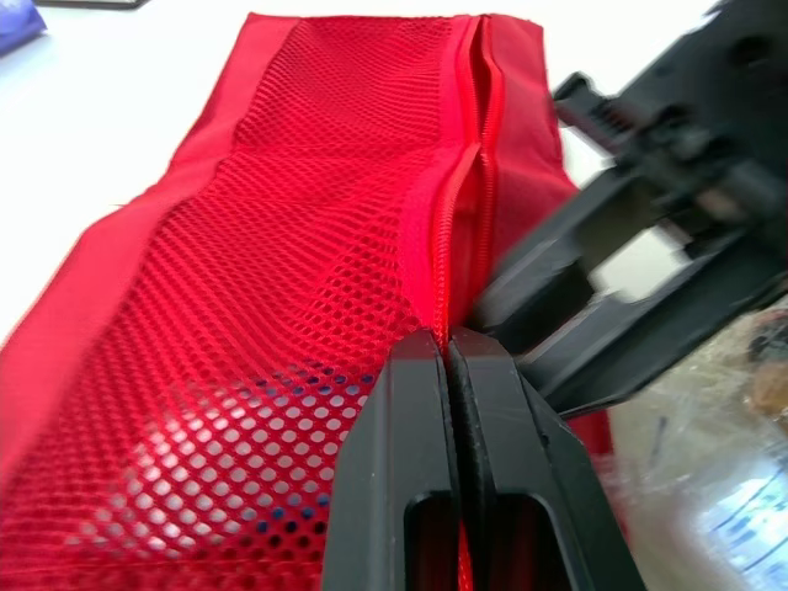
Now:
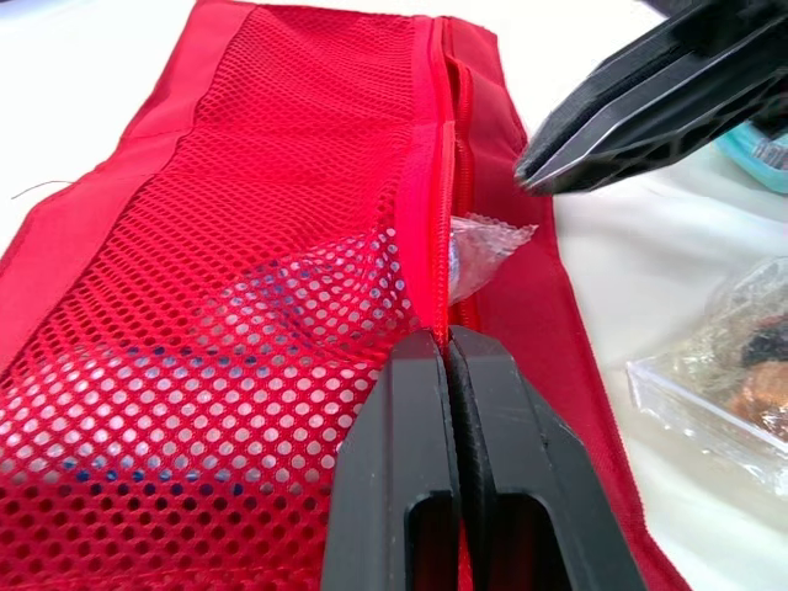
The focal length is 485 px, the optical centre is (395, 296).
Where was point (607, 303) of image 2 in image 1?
hidden
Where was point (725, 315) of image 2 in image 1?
hidden
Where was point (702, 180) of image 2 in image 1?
hidden
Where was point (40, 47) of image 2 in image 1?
[11, 114]
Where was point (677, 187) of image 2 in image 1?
hidden
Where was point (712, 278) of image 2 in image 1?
hidden
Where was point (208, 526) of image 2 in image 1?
out of view
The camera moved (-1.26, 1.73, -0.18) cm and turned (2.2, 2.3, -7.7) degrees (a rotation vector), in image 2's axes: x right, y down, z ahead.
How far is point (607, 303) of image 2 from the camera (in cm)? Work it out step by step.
Same point in image 1: hidden, so can't triangulate
Estimated depth ≈ 16.0 cm
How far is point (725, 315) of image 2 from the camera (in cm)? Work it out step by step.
Same point in image 1: hidden, so can't triangulate
Estimated depth ≈ 15.1 cm
